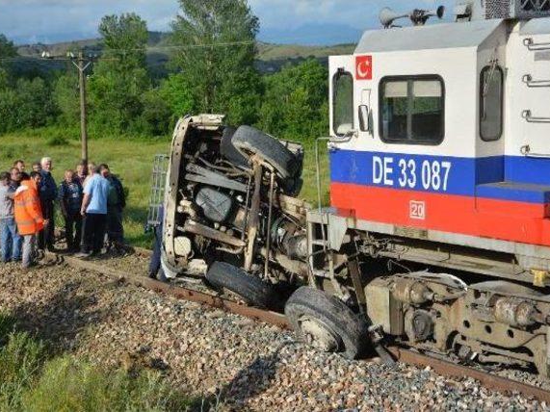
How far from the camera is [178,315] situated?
10492 millimetres

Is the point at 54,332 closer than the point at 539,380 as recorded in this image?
No

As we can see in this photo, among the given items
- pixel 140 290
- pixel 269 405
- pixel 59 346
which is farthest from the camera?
pixel 140 290

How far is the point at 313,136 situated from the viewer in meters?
53.5

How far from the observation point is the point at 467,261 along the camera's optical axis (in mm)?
8099

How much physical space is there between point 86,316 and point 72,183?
434cm

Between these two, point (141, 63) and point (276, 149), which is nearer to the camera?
point (276, 149)

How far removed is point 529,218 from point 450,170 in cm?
98

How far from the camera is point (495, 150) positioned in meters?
7.89

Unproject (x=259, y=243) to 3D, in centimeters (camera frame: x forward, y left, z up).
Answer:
(1058, 21, -50)

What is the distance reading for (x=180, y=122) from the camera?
1116 cm

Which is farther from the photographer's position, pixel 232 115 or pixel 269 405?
pixel 232 115

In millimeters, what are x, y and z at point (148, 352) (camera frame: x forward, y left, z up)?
(9422, 1504, -1750)

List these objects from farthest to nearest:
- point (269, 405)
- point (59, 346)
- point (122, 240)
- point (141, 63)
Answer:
point (141, 63) > point (122, 240) > point (59, 346) > point (269, 405)

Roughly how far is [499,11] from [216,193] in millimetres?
4678

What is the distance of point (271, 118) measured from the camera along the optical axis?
55.3 metres

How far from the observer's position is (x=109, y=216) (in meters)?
15.0

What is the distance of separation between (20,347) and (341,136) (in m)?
4.33

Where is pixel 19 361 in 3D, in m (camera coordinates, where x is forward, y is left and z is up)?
(8.91, 2.87, -1.75)

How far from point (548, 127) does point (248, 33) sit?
52.3 meters

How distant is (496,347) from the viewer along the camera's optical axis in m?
7.99

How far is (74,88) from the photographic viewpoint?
68.5 meters

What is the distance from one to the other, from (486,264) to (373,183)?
5.09 ft
